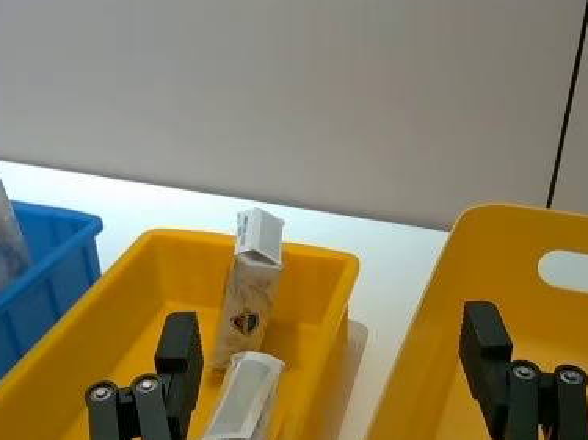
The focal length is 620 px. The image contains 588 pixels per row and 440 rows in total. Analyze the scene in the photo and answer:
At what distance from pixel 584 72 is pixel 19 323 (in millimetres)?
510

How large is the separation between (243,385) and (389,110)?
1.237 ft

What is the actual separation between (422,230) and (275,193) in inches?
6.80

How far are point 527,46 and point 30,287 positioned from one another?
0.450 metres

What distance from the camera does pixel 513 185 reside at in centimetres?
60.0

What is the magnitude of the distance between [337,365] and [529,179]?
273 millimetres

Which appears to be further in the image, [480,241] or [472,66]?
[472,66]

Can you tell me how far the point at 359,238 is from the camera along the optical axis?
2.091ft

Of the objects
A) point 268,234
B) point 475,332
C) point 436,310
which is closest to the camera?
point 475,332

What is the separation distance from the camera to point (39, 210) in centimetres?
54.5

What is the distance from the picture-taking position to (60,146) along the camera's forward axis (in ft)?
2.543

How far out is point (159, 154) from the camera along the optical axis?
733mm

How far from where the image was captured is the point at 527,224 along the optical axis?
0.443 meters

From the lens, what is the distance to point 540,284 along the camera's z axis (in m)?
0.458

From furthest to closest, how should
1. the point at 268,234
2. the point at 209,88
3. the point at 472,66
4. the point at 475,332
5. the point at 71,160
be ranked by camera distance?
the point at 71,160 > the point at 209,88 > the point at 472,66 > the point at 268,234 > the point at 475,332

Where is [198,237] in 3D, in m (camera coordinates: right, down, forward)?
(-0.077, 0.014, 0.498)

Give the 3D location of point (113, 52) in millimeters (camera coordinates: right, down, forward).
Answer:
(-198, -184, 685)

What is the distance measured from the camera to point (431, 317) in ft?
1.226

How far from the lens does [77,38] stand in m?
0.690

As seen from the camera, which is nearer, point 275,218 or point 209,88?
point 275,218

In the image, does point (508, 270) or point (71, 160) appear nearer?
point (508, 270)

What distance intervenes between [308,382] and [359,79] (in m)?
0.343

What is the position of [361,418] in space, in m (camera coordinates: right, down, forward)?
(0.048, 0.141, 0.432)
